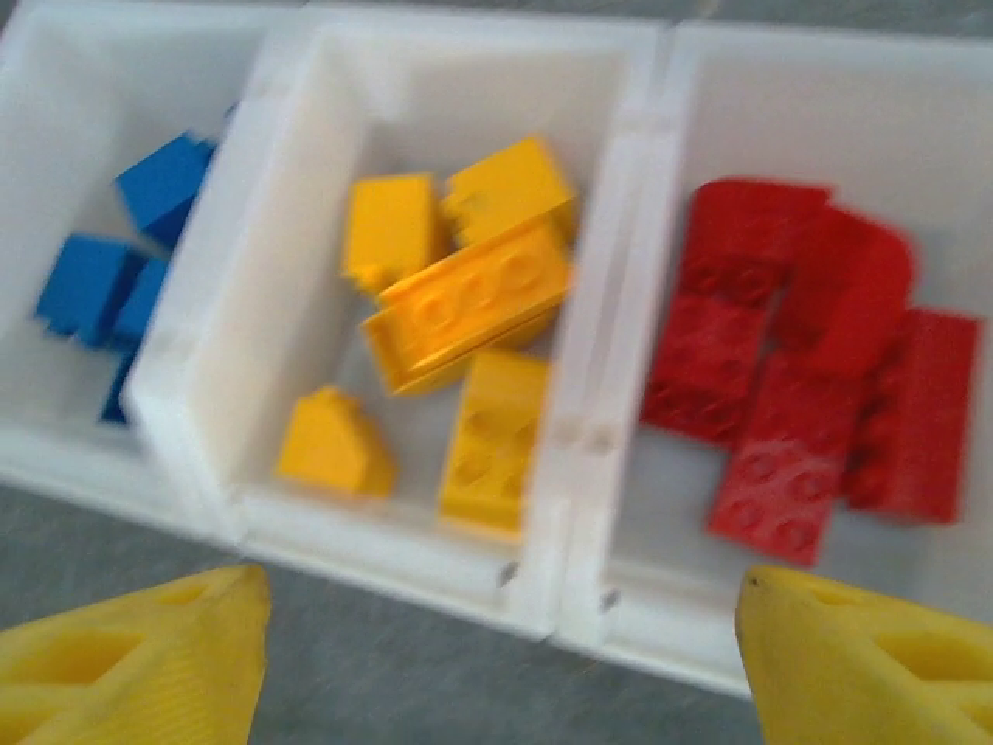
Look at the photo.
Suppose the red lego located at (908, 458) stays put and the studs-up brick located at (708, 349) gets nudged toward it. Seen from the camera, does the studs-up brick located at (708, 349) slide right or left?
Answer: Right
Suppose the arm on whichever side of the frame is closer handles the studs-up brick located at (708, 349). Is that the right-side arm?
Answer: Yes
